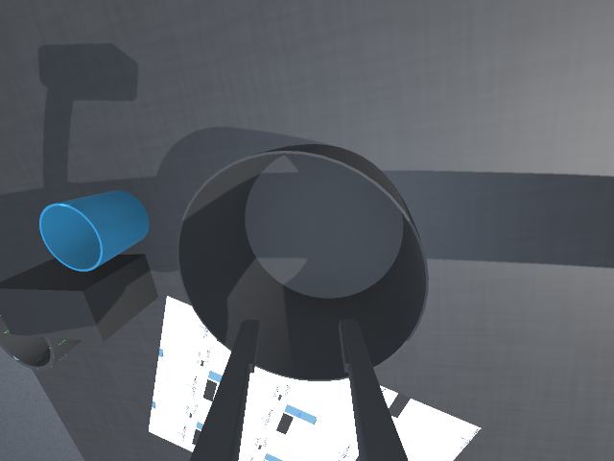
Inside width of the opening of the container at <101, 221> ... 48 mm
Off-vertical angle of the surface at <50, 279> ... 0 deg
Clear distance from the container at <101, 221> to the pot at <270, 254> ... 81 mm
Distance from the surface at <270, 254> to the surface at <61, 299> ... 154 mm
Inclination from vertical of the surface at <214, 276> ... 2 deg
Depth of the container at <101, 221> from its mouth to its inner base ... 48 mm
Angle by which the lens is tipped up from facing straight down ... 24 deg
